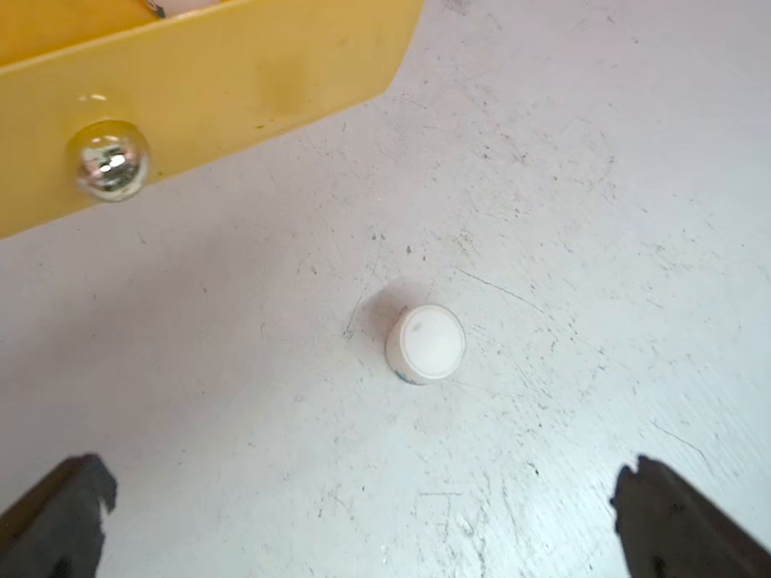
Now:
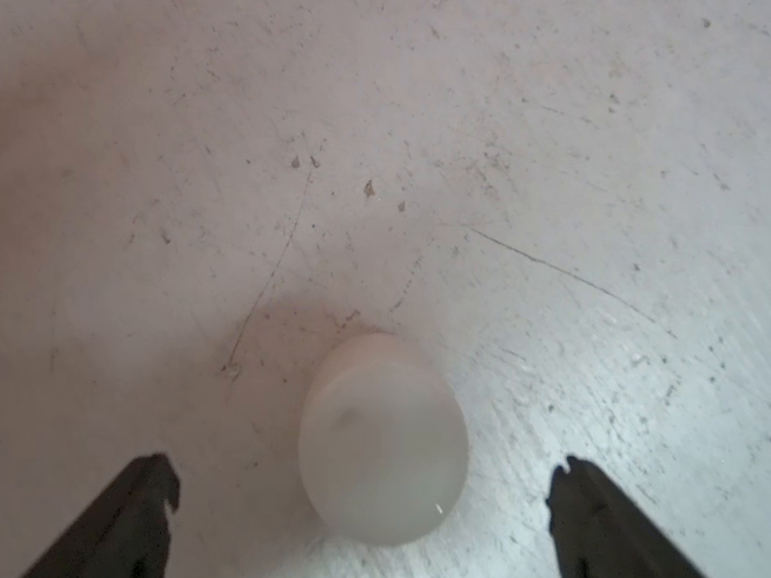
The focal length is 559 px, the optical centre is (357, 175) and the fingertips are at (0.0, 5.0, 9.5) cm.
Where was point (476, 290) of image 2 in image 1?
[461, 297]
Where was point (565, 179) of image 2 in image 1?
[498, 246]
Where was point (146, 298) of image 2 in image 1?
[306, 298]
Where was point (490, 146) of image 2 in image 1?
[463, 231]
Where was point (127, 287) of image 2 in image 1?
[297, 293]
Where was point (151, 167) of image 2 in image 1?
[306, 238]
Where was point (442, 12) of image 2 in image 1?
[437, 170]
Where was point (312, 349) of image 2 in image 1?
[385, 324]
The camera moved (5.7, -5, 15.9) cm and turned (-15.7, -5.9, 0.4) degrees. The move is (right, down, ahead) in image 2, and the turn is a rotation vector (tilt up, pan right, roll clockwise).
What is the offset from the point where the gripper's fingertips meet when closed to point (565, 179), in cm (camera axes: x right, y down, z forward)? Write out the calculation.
Match in image 1: (498, 246)
Lens distortion: small, but non-square pixels can throw off triangulation
Depth by eye ~ 14.8 cm
Right of the camera = (x - centre x) * depth / focal length = (565 - 357) * 14.8 / 559 = 5.5 cm
Down from the camera = (y - centre y) * depth / focal length = (179 - 175) * 14.8 / 559 = 0.1 cm
Offset = (right, down, depth) - fingertips = (5.5, 0.1, 14.8) - (0.0, 5.0, 9.5) = (5.5, -4.9, 5.3) cm
Between the fingers? no
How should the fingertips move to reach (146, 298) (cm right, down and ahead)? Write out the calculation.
Match in image 1: (306, 298)
Lens distortion: small
Without the rotation = (306, 298) rotated by (15.7, 5.9, -0.4) degrees = (365, 143)
Parallax in x = 365 - 146 = 219 px
Pixels from centre = 365 - 357 = 8 px
Depth = (focal length * move right - pixels from centre * move ahead) / parallax = (559 * 5.7 - 8 * 15.9) / 219 = (3186.3 - 127.2) / 219 = 3059.1 / 219 = 14.0 cm
Right of the camera ~ -5.3 cm
Down from the camera ~ 2.9 cm
Offset = (right, down, depth) - fingertips = (-5.3, 2.9, 14.0) - (0.0, 5.0, 9.5) = (-5.3, -2.1, 4.5) cm
Between the fingers? no
